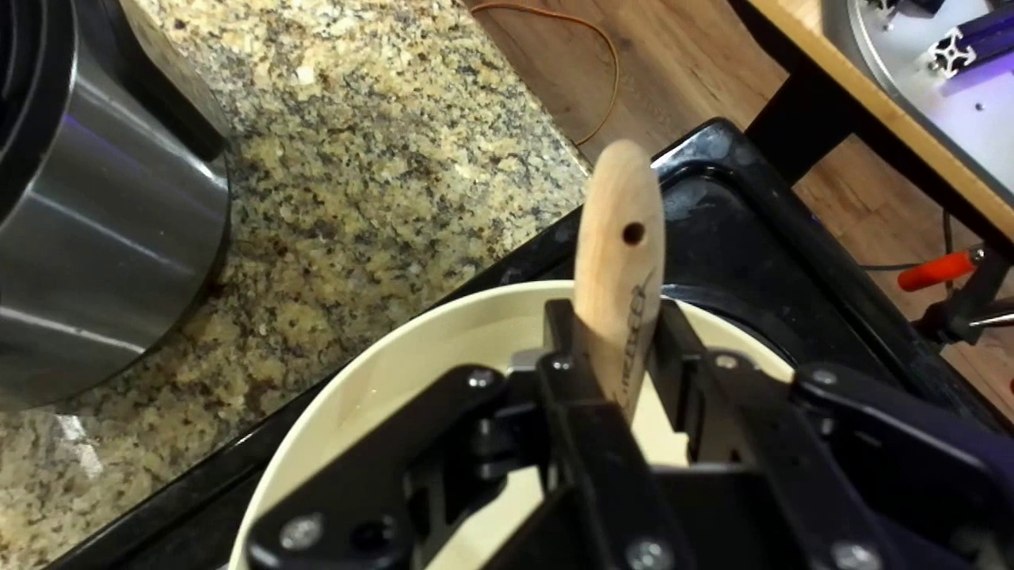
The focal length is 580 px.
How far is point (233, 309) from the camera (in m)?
0.383
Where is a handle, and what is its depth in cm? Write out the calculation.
Position in the image: (621, 234)
Opposite edges: (575, 276), (661, 283)
Apparent size = sqrt((661 - 575)^2 + (283 - 276)^2) = 86 px
True size ≈ 2.2 cm
Depth = focal length * true size / apparent size = 580 * 2.2 / 86 = 14.8 cm
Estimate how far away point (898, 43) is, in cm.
39.5
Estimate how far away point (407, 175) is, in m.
0.409
